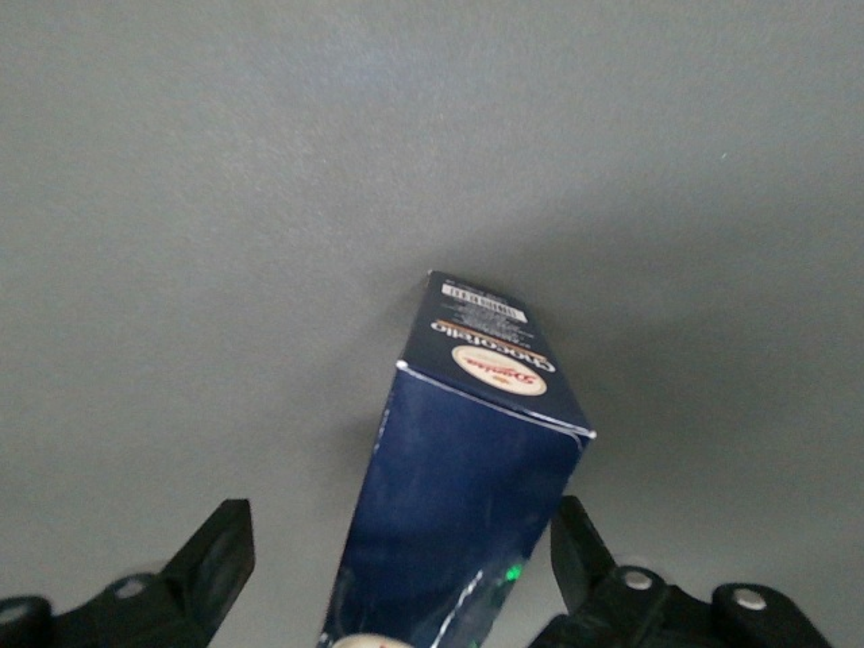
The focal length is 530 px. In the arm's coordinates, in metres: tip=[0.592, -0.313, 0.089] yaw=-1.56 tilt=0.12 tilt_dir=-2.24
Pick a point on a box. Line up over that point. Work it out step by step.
Box: pixel (483, 432)
Going straight down, the gripper lands at: (396, 498)
Error right in the picture ≈ 0.018 m
Error up in the picture ≈ 0.041 m
Picture right, in the arm's axes = (cos(yaw), sin(yaw)) = (cos(-1.56), sin(-1.56)) = (0.011, -1.000)
Picture up, in the arm's axes = (-sin(yaw), cos(yaw)) = (1.000, 0.011)
Move = error right · picture right + error up · picture up = 0.018 · (0.011, -1.000) + 0.041 · (1.000, 0.011) = (0.041, -0.018) m
New position = tip + move = (0.592, -0.313) + (0.041, -0.018) = (0.633, -0.331) m
Distance to move = √(0.041² + (-0.018)²) = 0.045 m
Lined up to begin with (within 0.02 m)? 0.045 ≥ 0.02, so no
